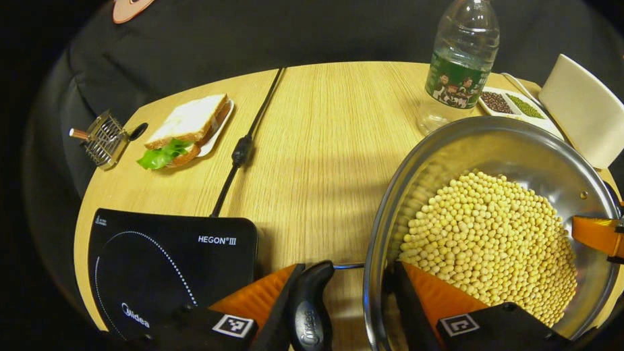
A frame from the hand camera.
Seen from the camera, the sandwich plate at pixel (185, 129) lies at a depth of 23.7 centimetres.
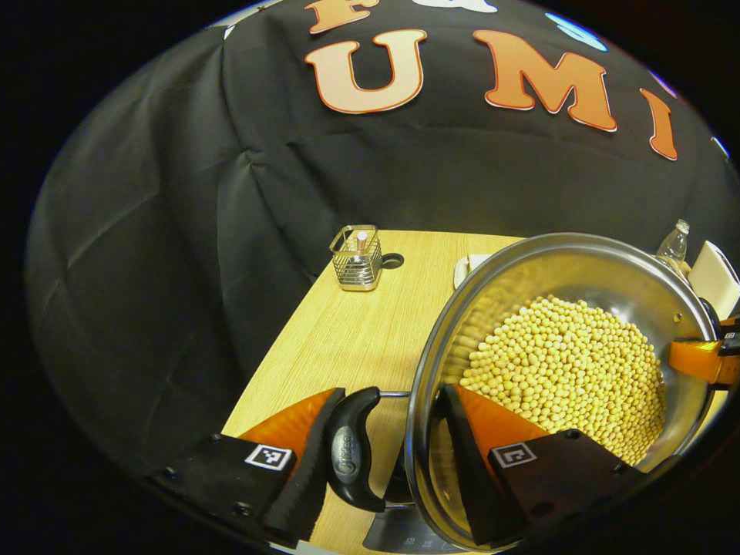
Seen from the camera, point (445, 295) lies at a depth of 41.2 centimetres.
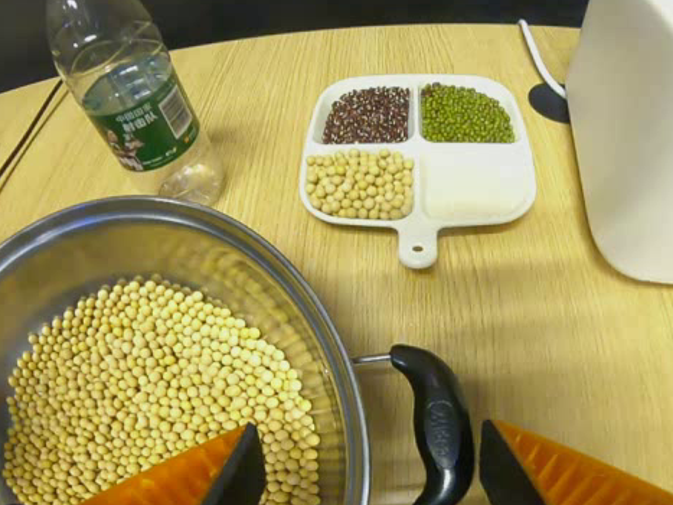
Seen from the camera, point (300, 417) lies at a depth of 19.3 centimetres.
